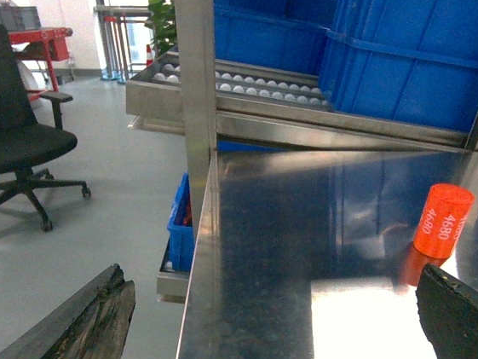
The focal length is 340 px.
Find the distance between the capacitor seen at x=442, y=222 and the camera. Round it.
40 cm, roughly.

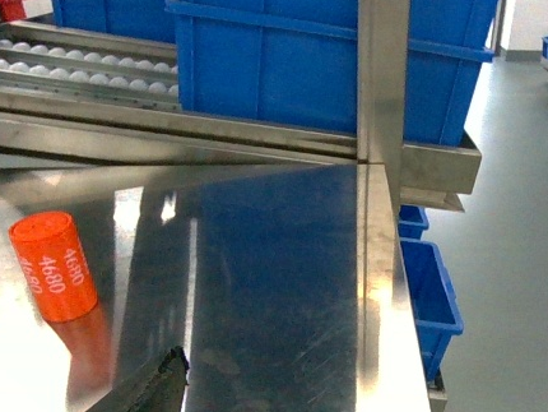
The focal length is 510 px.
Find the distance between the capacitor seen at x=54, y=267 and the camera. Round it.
40 cm, roughly.

